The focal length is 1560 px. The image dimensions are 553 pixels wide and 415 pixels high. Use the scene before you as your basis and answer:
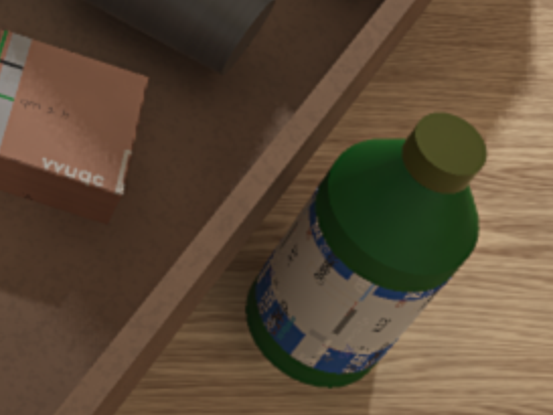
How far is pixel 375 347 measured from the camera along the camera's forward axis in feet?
2.282

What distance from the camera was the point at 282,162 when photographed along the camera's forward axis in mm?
627

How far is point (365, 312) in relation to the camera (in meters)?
0.668

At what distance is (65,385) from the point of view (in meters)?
0.671

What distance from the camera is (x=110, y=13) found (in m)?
0.773
